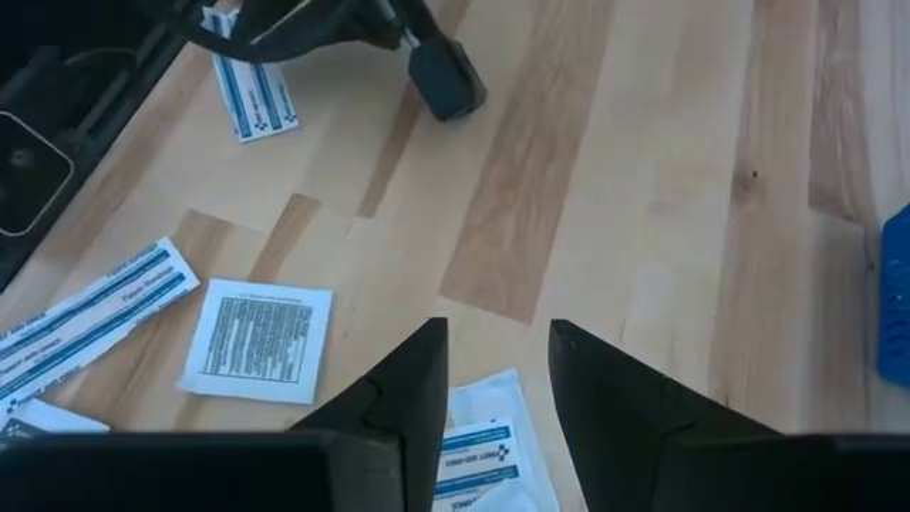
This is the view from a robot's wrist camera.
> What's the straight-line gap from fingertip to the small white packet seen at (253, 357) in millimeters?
Measured from the fingertips, the small white packet seen at (253, 357) is 133 mm away.
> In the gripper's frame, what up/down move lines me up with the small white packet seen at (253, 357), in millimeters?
The gripper's vertical error to the small white packet seen at (253, 357), expressed in its own frame, is 53 mm down.
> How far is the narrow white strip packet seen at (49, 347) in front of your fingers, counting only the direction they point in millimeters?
Along where the gripper points, the separation between its tips and the narrow white strip packet seen at (49, 347) is 70 mm.
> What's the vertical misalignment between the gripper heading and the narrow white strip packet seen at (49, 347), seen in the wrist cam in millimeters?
The up/down offset of the narrow white strip packet seen at (49, 347) from the tool axis, in the gripper's frame, is 46 mm down.
